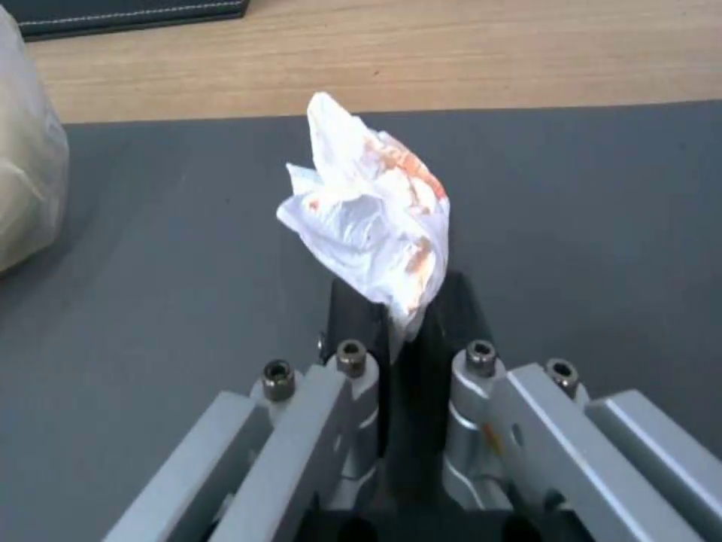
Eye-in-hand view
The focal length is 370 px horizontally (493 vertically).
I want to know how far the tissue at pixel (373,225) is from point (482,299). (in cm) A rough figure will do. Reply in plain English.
Estimated: 4 centimeters.
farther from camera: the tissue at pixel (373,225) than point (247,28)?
no
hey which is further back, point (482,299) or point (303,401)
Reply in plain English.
Looks like point (482,299).
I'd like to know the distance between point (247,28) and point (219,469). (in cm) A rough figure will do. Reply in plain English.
Close to 27 centimeters.
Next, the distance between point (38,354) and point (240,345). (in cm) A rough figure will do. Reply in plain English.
6 centimeters
